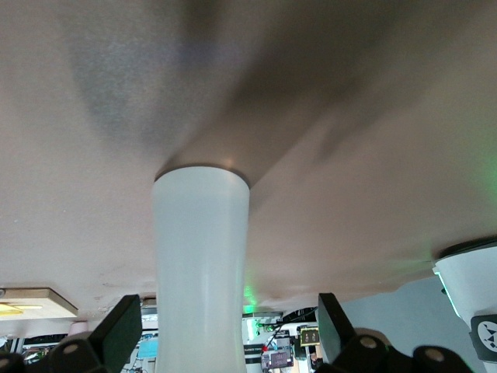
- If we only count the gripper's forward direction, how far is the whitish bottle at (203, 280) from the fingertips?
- Roughly 2.0 centimeters ahead of the tips.
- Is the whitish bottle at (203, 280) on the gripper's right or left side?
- Left for the whitish bottle at (203, 280).
